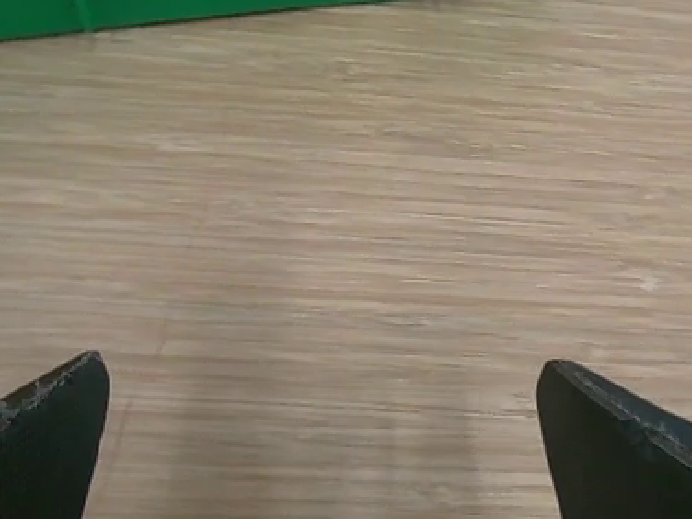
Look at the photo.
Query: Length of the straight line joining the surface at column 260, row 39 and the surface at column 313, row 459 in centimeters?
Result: 15 centimetres.
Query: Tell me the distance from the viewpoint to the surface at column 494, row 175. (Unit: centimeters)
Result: 24 centimetres.
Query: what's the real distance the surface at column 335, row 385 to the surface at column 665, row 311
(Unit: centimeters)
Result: 11 centimetres.
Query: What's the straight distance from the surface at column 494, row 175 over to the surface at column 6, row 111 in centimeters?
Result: 16 centimetres.
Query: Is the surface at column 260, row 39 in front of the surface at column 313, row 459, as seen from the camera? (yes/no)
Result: No.
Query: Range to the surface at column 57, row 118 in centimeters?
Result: 24 centimetres.
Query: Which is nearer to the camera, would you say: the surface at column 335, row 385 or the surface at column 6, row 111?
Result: The surface at column 335, row 385.
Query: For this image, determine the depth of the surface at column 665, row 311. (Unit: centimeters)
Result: 22 centimetres.
